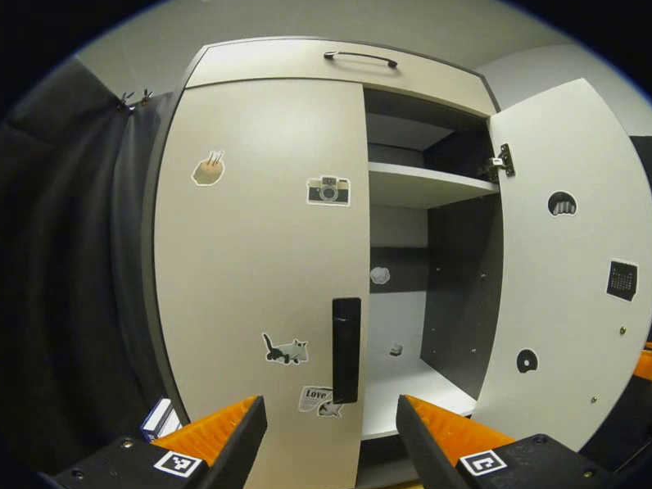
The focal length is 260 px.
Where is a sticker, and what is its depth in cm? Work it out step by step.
Pixel: (289, 354)
Endpoints: (265, 347), (307, 355)
Size in the image = √((307 − 265)² + (355 − 347)²) = 43 px
Actual size ≈ 5.0 cm
Depth = focal length × actual size / size in the image = 260 × 5.0 / 43 = 30.2 cm
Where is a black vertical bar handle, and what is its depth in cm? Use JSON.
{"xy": [344, 305], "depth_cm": 26.4}
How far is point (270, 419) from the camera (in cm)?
30.1
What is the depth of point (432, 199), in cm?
47.1
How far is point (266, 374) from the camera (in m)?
0.290
